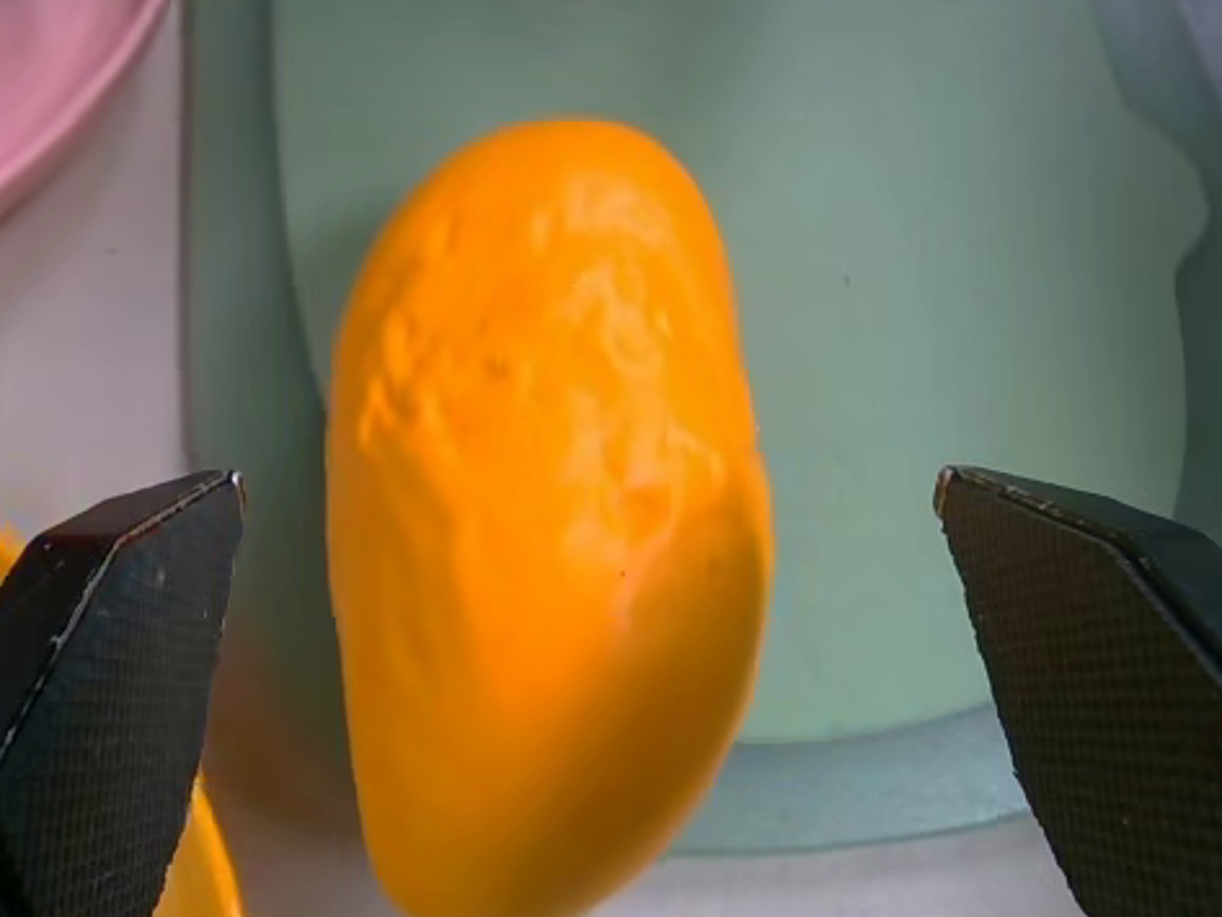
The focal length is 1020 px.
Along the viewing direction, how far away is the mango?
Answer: Close to 0.107 meters.
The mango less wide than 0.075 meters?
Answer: Yes
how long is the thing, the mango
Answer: Looks like 0.095 meters.
